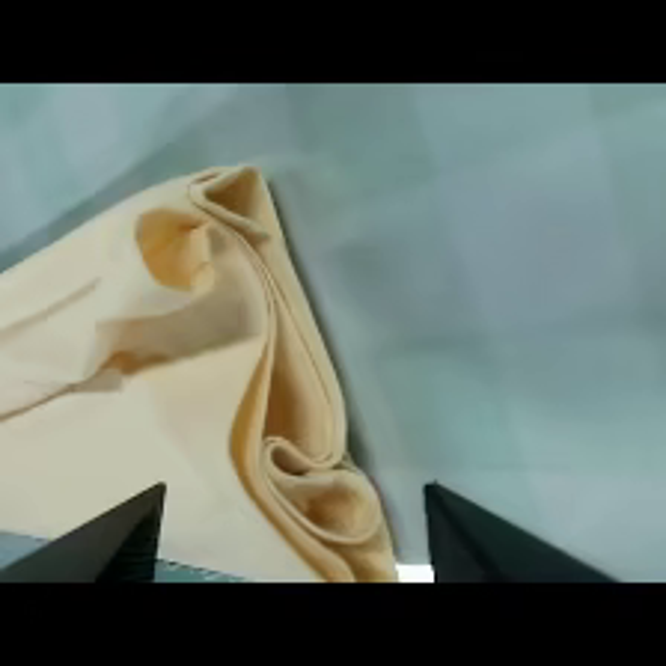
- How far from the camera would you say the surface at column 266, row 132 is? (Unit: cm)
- 20.3 centimetres.
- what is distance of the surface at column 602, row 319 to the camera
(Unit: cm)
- 15.8 centimetres.
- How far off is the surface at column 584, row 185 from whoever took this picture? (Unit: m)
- 0.150 metres.
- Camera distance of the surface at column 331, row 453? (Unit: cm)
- 21.6 centimetres.
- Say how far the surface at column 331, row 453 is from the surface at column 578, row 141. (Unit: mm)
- 113 millimetres.
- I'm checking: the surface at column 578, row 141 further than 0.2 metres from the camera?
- No.
